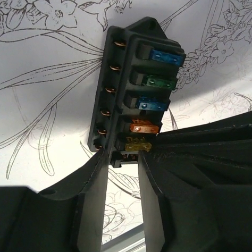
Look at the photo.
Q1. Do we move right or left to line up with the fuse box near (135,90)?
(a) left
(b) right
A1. (b)

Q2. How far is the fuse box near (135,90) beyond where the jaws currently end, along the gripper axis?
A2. 0.020 meters

